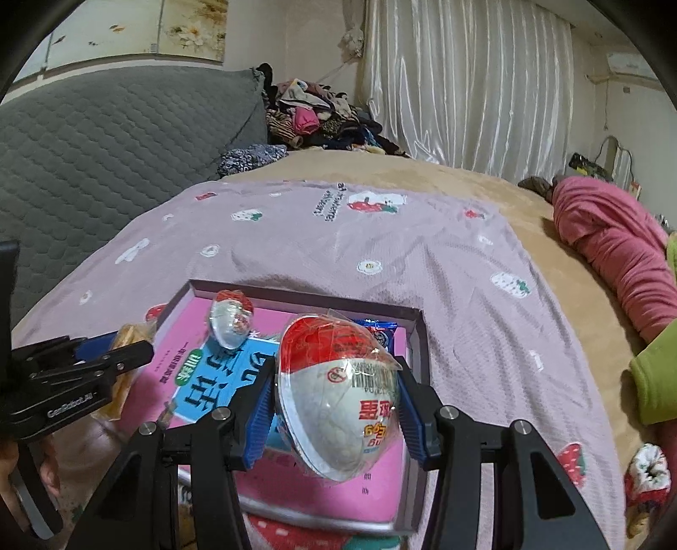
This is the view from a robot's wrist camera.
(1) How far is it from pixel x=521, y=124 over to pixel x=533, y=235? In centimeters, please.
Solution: 217.9 centimeters
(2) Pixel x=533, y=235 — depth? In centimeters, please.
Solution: 54.8 centimeters
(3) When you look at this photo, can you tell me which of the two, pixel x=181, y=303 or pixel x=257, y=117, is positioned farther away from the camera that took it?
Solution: pixel x=257, y=117
